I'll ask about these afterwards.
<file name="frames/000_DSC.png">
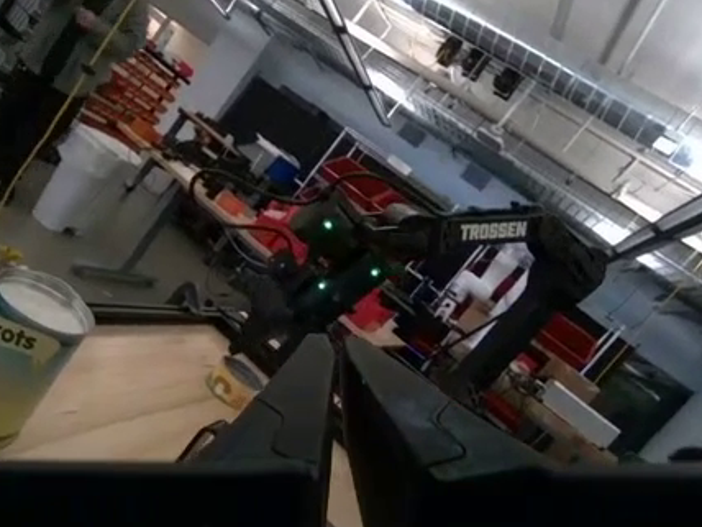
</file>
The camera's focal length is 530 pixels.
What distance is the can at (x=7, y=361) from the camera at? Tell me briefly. 1.0 feet, roughly.
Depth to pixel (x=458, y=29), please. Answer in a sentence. It's 13.3 feet away.
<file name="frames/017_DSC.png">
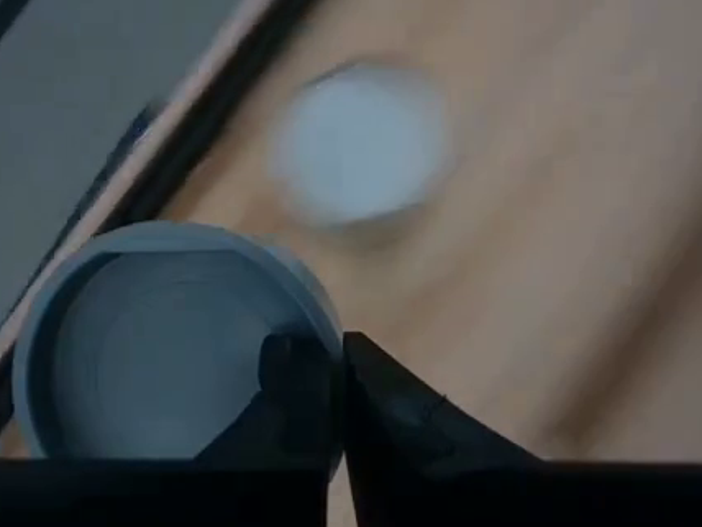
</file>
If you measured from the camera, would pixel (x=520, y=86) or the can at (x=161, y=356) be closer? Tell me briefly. Closer: the can at (x=161, y=356)
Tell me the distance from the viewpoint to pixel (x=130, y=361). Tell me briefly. Depth: 0.4 feet.
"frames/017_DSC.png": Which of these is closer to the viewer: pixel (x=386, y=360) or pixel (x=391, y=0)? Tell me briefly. Pixel (x=386, y=360), it seems.
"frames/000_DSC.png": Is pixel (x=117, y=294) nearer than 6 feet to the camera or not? no
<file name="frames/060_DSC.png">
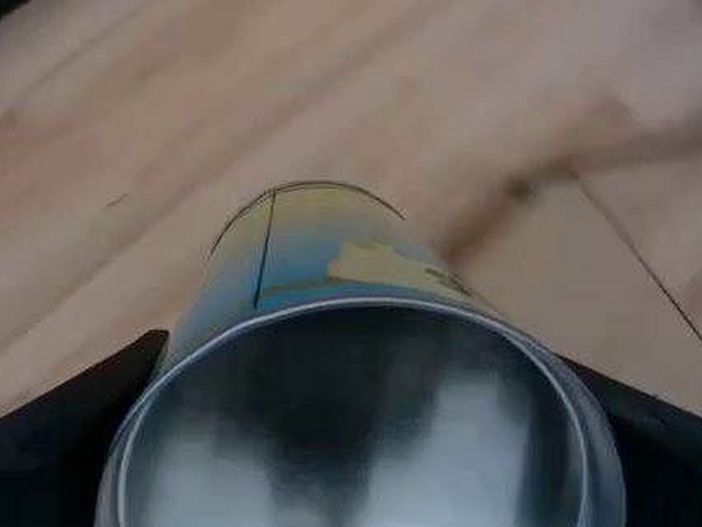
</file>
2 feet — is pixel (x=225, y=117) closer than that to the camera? yes
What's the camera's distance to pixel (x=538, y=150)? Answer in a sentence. It's roughly 1.1 feet from the lens.
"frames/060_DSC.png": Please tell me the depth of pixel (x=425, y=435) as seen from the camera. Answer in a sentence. Pixel (x=425, y=435) sits about 0.3 feet away.
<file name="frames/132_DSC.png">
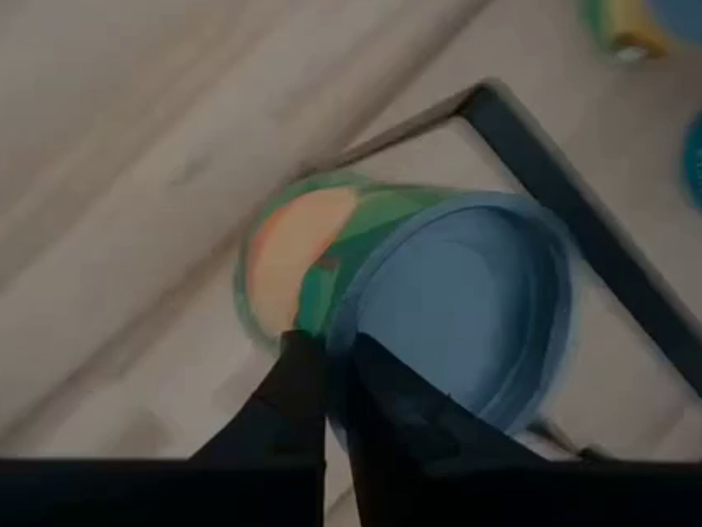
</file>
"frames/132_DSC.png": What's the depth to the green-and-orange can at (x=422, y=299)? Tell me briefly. Depth: 0.4 feet.
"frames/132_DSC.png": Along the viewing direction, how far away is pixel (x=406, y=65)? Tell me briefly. Close to 1.0 feet.
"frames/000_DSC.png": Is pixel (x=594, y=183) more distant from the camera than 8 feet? yes
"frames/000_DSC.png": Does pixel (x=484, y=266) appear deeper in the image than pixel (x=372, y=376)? yes
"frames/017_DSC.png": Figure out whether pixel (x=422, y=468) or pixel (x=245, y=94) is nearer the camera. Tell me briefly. Going with pixel (x=422, y=468).
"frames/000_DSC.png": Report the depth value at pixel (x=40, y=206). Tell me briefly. About 10.4 feet.
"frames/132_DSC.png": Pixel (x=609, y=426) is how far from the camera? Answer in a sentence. I'd estimate 1.1 feet.
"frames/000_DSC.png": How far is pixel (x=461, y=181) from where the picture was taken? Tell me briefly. Roughly 16.4 feet.
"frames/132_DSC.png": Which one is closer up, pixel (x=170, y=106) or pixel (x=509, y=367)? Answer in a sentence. Pixel (x=509, y=367) is closest.
